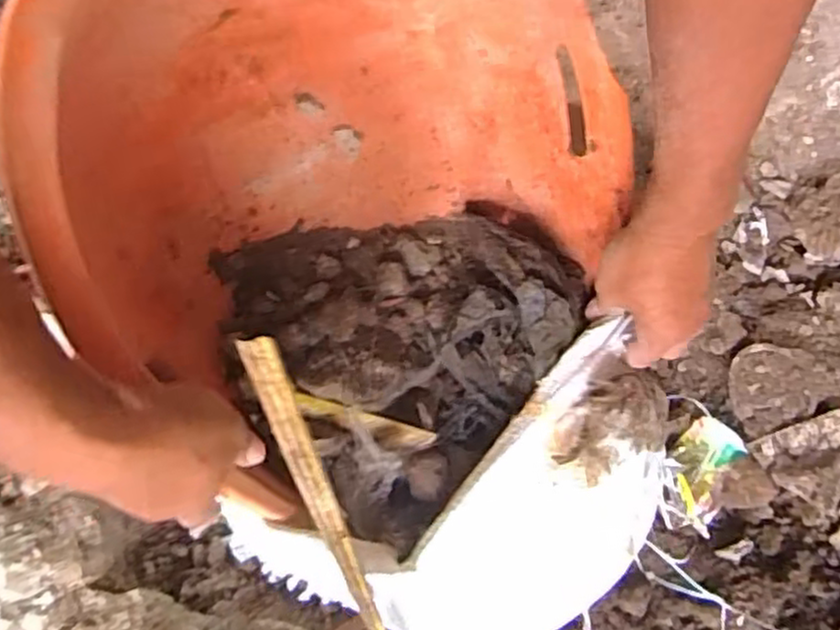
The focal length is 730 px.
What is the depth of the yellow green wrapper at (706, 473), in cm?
69.8
